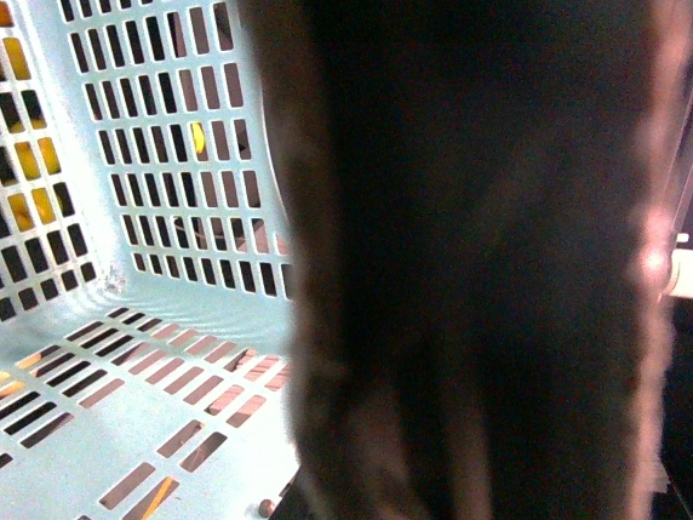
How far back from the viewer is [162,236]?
0.314 meters

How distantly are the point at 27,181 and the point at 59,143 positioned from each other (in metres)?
0.031

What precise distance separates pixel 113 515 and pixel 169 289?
16.1 cm

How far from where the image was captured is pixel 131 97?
283 mm

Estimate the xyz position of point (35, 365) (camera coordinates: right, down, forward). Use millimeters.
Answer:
(-189, 64, 285)

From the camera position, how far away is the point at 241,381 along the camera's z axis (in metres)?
0.255

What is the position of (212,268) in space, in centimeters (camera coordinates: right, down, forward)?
(-8.4, 0.5, 30.2)

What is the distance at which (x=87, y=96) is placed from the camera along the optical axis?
29.4cm

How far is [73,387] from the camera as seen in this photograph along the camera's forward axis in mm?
264

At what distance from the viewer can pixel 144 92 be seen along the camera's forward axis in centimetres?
27.5

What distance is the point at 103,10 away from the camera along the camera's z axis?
0.271 meters

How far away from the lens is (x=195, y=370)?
10.46 inches

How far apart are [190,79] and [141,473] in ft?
0.657

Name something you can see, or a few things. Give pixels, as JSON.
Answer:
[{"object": "dark blurred mass", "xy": [479, 257]}]

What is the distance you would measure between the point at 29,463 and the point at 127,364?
0.072 meters
